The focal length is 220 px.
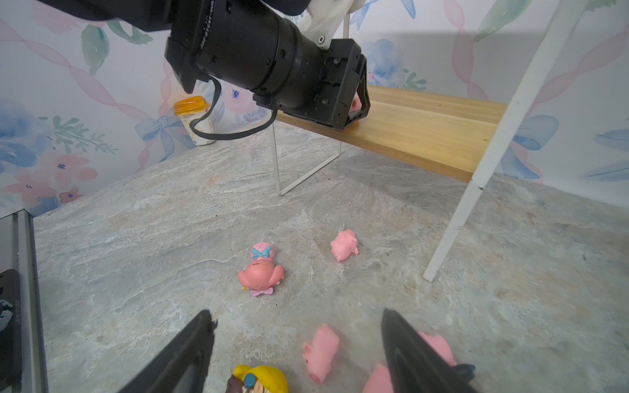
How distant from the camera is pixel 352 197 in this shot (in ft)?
1.42

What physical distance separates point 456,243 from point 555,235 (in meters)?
0.15

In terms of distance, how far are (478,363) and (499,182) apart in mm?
352

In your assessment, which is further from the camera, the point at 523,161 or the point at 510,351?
the point at 523,161

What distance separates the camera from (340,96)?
19.8 cm

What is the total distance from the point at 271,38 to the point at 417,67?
0.47 metres

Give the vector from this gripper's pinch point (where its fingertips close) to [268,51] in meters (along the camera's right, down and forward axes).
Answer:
(-0.024, -0.150, 0.066)

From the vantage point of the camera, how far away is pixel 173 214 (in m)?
0.43

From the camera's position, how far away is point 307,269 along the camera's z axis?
32.1 centimetres

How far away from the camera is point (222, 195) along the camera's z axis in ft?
1.53

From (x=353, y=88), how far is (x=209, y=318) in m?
0.20

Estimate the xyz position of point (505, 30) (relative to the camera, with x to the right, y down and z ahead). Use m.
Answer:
(0.363, -0.274, 0.388)

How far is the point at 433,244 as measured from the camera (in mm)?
338

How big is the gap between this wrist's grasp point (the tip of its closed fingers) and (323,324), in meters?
0.19

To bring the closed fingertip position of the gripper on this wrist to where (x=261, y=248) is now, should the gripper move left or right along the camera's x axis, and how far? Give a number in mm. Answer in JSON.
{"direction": "left", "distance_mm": 56}

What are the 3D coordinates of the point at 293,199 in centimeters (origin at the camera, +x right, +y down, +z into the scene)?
(-1.6, 0.5, 44.1)

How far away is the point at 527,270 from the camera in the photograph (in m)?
0.30

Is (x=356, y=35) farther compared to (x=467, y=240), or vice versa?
(x=356, y=35)

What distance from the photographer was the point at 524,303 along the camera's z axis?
0.27m

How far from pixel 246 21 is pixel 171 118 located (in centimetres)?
60.2

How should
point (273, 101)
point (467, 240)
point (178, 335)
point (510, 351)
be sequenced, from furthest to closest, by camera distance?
point (467, 240)
point (510, 351)
point (273, 101)
point (178, 335)

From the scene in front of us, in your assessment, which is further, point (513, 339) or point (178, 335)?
point (513, 339)

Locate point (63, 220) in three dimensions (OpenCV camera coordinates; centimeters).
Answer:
(-47.8, 4.4, 44.4)

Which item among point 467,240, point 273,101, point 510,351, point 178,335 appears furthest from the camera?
point 467,240

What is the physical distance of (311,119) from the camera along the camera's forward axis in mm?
217

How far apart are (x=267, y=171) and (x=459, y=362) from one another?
0.44 metres

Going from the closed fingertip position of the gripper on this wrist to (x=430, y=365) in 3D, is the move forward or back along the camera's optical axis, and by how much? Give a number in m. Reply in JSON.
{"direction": "back", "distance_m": 0.032}
